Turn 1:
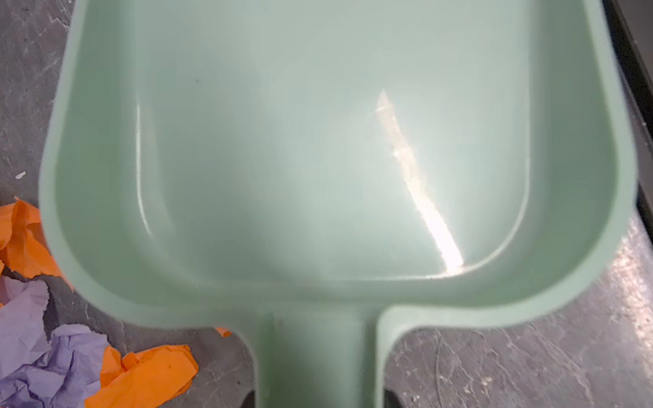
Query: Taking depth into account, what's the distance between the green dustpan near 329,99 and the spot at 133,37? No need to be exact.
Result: 0.07m.
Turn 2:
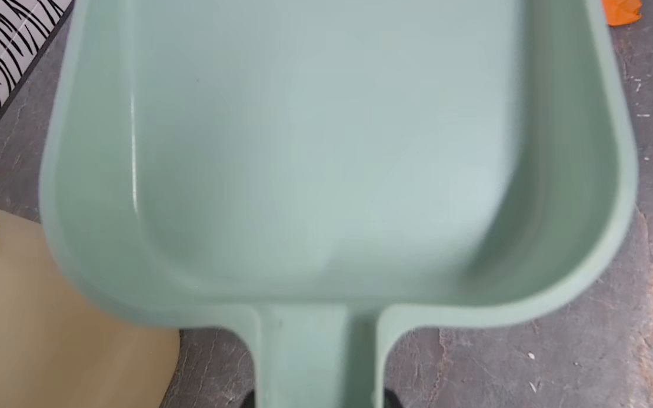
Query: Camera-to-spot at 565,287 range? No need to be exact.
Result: 0.08m.
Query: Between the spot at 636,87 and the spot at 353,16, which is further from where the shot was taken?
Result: The spot at 636,87.
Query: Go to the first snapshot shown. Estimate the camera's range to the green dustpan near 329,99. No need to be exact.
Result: 0.12m.
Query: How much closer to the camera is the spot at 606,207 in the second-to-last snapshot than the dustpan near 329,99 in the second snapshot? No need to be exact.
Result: 0.04m.
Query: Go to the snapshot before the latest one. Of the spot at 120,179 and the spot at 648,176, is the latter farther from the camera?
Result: Yes.
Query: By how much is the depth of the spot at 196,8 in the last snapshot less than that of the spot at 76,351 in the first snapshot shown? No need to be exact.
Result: 0.11m.
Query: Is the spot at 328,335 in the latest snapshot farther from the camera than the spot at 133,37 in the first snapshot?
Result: No.
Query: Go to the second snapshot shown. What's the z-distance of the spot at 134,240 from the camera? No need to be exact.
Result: 0.12m.
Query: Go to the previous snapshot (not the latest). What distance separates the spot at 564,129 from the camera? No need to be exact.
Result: 0.10m.
